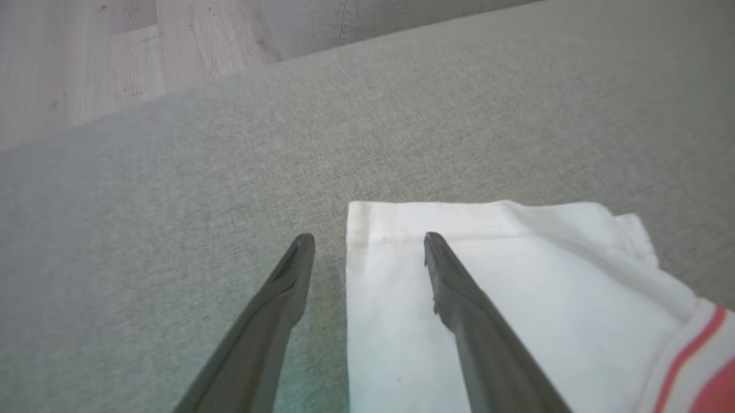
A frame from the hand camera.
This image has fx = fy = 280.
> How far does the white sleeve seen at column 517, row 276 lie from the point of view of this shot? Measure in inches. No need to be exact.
4 inches.
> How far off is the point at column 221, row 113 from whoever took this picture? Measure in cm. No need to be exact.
16 centimetres.
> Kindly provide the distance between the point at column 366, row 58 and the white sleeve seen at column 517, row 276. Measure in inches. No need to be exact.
6 inches.
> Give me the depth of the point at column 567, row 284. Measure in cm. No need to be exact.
11 centimetres.
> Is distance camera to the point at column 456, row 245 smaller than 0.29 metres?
Yes.
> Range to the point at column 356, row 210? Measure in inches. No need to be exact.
5 inches.
